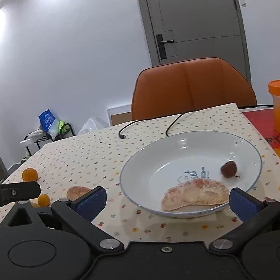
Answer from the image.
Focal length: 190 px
- How much length does the peeled pomelo segment at (195, 195) have? Answer in a sentence.
- The longest measurement of the peeled pomelo segment at (195, 195) is around 83 mm.
- Which of the white plate at (151, 158) and the small dark red fruit at (229, 169) is the camera farther from? Answer in a sentence.
- Between the white plate at (151, 158) and the small dark red fruit at (229, 169), the object deeper in the scene is the white plate.
- depth of the peeled pomelo segment at (195, 195)
Answer in a sentence.
- The peeled pomelo segment at (195, 195) sits 234 mm from the camera.
